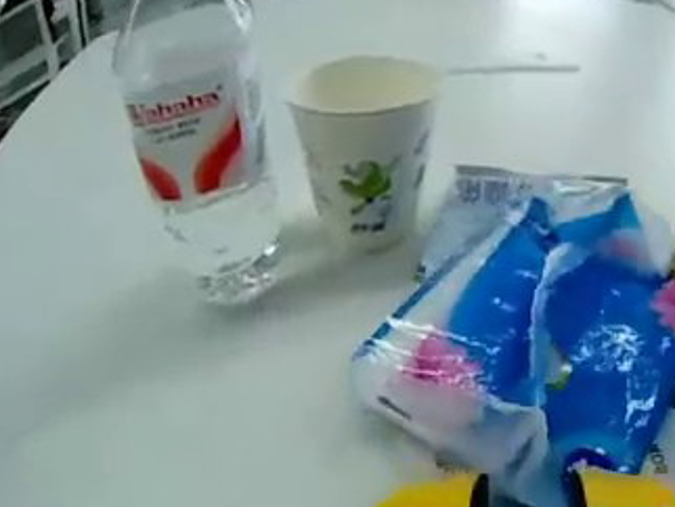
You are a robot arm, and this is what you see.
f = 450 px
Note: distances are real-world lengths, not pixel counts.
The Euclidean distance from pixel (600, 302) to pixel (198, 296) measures 0.190 m.
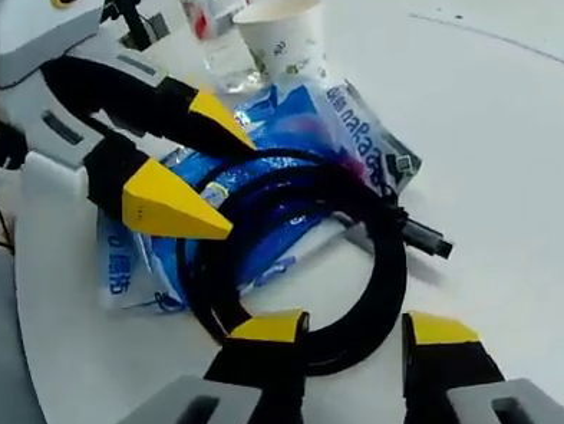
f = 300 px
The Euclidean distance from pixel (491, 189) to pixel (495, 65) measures 0.153 m.
